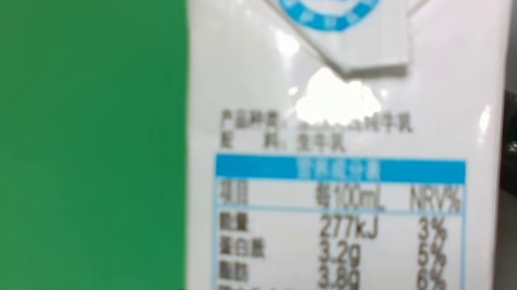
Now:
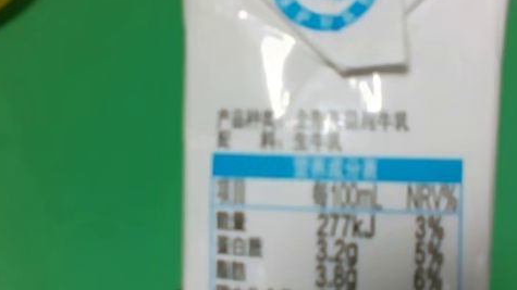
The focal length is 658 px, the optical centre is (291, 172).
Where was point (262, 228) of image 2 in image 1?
moved
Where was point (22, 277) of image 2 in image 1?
out of view
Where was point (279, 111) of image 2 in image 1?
moved
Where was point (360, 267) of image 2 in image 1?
moved
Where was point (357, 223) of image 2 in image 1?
moved
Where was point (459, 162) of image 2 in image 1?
moved
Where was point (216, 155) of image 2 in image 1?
moved
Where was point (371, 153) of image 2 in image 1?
moved
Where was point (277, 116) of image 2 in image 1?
moved
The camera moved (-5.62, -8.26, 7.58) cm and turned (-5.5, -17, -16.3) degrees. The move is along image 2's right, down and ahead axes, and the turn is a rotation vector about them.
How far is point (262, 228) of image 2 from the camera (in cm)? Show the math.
Same point in image 1: it moved, so can't triangulate
Depth by eye ≈ 8.0 cm
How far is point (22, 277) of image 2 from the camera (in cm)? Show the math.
Same point in image 1: out of view, so can't triangulate
Depth by eye ≈ 26.0 cm
